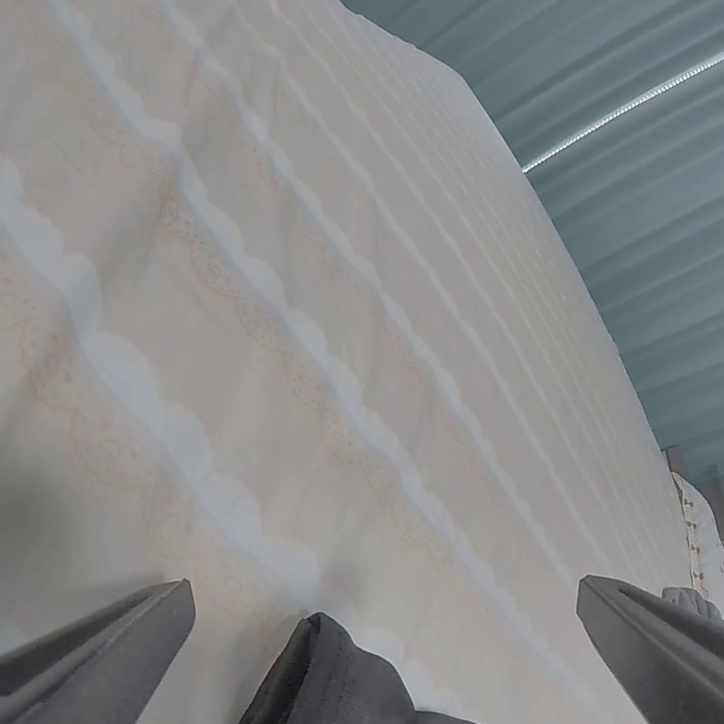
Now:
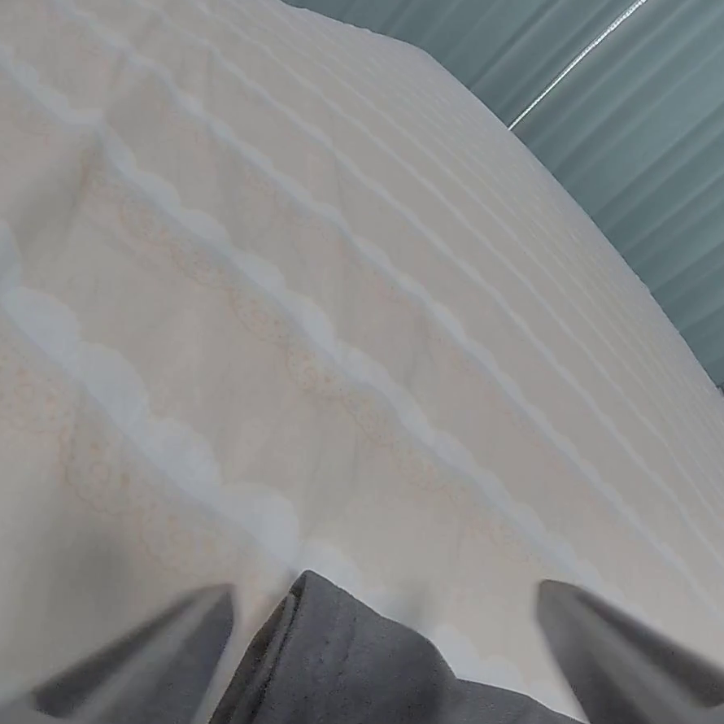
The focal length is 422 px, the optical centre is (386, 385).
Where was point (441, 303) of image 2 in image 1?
[445, 370]
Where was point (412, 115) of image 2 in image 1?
[443, 156]
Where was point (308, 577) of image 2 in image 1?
[320, 619]
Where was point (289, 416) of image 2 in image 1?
[319, 478]
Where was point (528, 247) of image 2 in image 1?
[522, 308]
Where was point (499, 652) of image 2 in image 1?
[448, 684]
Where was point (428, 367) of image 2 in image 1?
[428, 433]
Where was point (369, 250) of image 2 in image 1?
[394, 311]
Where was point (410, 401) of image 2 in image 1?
[411, 466]
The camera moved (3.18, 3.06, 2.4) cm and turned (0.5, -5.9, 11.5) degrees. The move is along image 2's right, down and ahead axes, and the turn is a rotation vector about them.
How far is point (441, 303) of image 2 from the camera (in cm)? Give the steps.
Match in image 1: (445, 370)
Lens distortion: small
With the camera's turn undone = (445, 370) rotated by (-0.5, 5.9, -11.5) degrees = (486, 357)
Shift in y = 357 - 303 = 54 px
Pixels from centre = 357 - 385 = -28 px
Depth = (focal length * move down - pixels from centre * move ahead) / shift = (422 * 3.06 - (-28) * 2.4) / 54 = (1291.32 - (-67.2)) / 54 = 1358.52 / 54 = 25.2 cm
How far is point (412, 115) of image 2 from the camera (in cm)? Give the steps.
Match in image 1: (443, 156)
Lens distortion: too large to triangulate
Depth ≈ 46.0 cm
